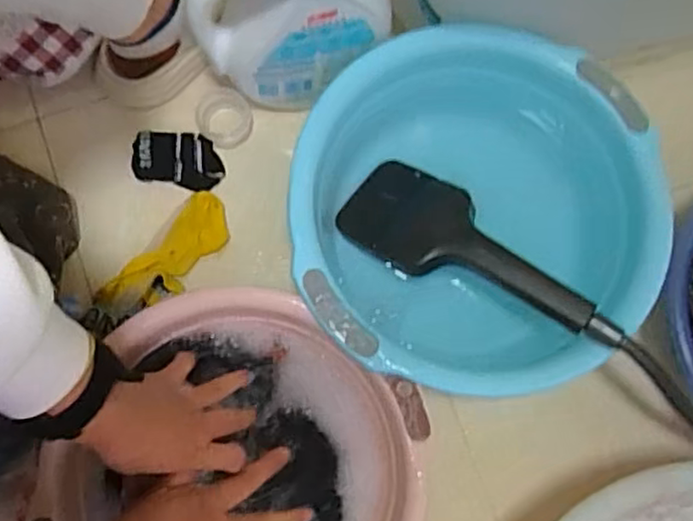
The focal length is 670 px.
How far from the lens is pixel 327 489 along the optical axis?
56.9 cm

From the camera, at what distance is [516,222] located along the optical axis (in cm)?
63.8

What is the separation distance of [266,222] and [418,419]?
0.926ft

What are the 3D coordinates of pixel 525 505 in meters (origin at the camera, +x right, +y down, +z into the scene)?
(0.165, 0.226, 0.617)

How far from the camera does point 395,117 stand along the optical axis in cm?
63.0

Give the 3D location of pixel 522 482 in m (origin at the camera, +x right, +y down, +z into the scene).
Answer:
(0.164, 0.207, 0.623)

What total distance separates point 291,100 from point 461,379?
1.057 ft

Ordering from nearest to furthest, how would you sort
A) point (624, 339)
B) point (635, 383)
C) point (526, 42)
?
point (624, 339), point (526, 42), point (635, 383)

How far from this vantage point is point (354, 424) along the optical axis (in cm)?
56.2

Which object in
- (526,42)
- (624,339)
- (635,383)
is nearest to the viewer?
(624,339)

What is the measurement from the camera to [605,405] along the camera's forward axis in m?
0.64

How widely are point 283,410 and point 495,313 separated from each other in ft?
0.69

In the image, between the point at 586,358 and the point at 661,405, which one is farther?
the point at 661,405

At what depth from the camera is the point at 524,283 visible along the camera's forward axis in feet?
1.82

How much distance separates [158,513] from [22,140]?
41.7 centimetres

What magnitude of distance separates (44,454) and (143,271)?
0.18 metres

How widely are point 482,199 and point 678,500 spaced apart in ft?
0.99

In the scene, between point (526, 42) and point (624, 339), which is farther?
point (526, 42)

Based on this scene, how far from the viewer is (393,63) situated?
600 millimetres

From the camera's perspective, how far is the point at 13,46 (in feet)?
2.03

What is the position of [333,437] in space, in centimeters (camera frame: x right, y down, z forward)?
(-1.1, 15.1, 56.9)

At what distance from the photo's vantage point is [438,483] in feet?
2.03

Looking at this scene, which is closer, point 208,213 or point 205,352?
point 205,352
